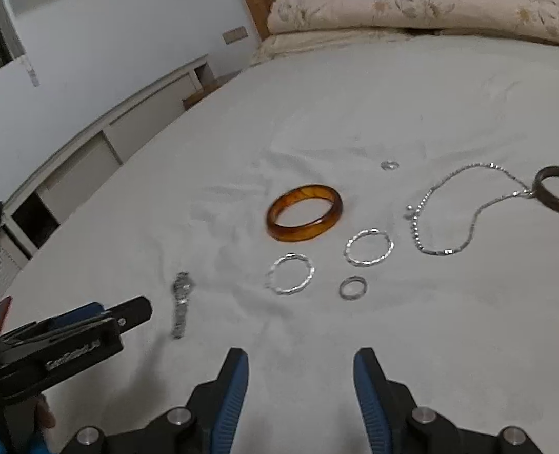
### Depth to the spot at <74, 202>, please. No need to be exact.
The spot at <74, 202> sits about 123 centimetres away.

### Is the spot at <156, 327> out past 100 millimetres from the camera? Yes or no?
Yes

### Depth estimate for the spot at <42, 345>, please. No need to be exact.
It's roughly 11 centimetres from the lens.

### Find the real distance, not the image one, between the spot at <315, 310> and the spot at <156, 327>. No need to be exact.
Best guess: 15 centimetres.

